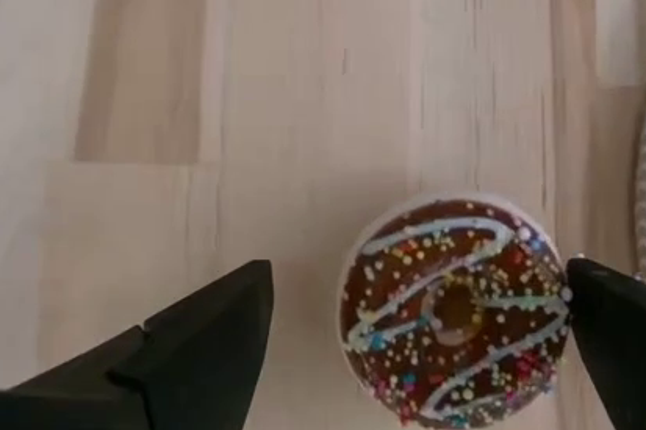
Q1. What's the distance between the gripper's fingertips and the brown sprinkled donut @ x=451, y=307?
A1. That's about 11 mm.

